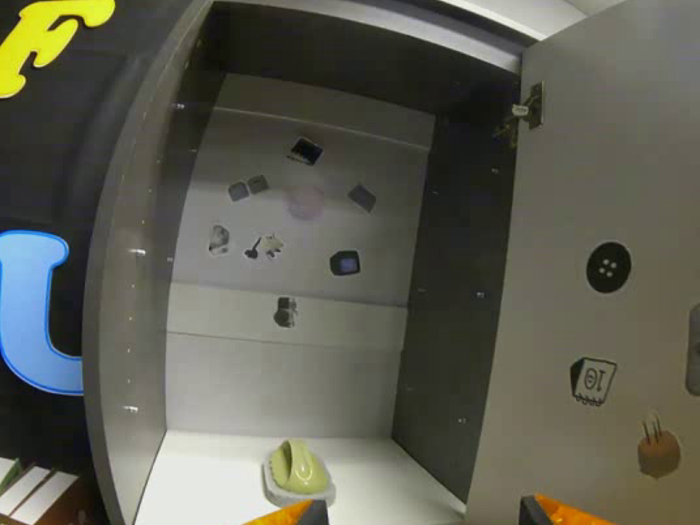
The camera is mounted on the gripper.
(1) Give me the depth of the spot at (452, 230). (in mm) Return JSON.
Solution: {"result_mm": 537}
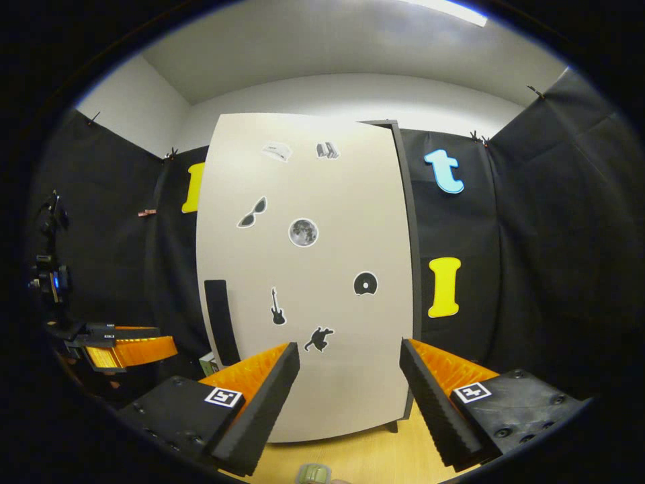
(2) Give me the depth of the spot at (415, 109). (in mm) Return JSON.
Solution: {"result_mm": 1007}
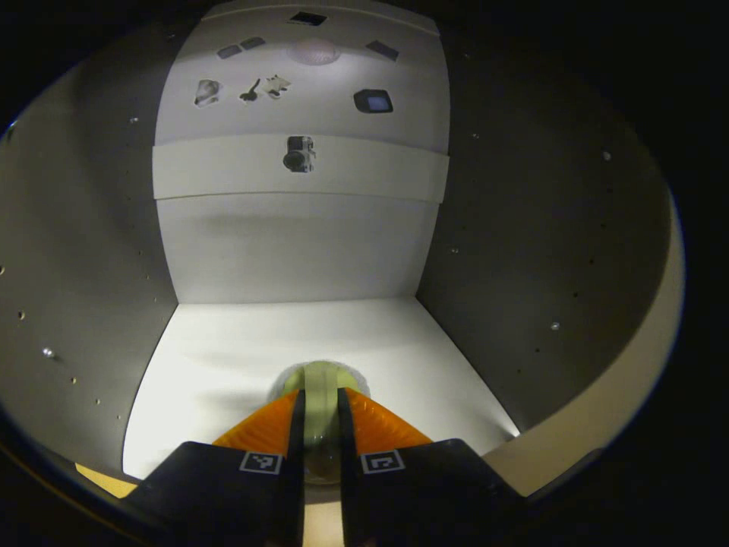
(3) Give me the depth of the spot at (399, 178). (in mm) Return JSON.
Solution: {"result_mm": 280}
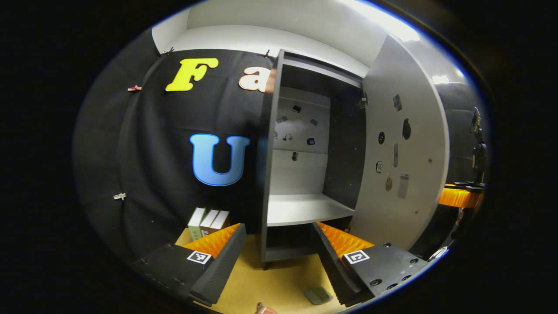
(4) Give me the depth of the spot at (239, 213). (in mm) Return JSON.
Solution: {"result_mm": 741}
